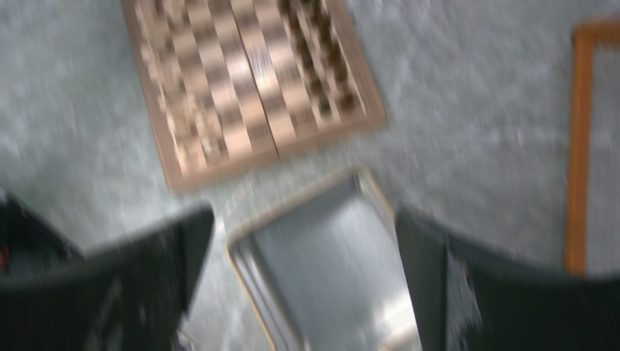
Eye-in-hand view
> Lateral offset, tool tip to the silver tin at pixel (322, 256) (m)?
Right by 0.014 m
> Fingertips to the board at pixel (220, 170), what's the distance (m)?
Around 0.269 m
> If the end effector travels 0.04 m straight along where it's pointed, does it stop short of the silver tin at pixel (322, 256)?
Yep
